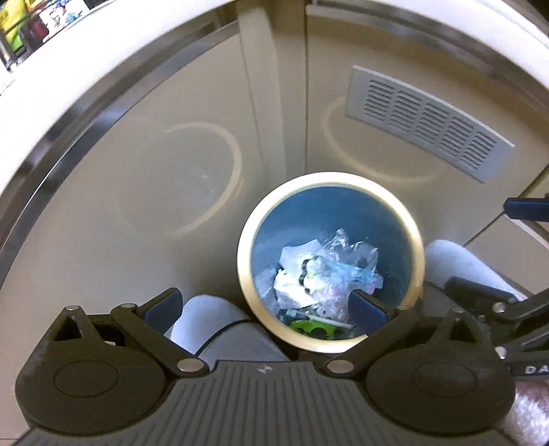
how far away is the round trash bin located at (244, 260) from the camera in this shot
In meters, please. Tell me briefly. Around 0.376 m.
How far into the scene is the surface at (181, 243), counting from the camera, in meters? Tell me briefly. About 0.312 m from the camera.
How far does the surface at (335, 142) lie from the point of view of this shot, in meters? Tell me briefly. Estimated at 0.393 m.
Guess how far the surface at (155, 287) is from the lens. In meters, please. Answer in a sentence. The camera is 0.298 m from the surface at (155, 287).
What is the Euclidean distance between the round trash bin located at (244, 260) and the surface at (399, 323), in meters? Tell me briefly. Best guess: 0.308 m.
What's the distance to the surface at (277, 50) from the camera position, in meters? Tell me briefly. 0.293 m from the camera.
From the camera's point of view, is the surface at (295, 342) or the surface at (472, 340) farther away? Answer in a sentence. The surface at (295, 342) is more distant.
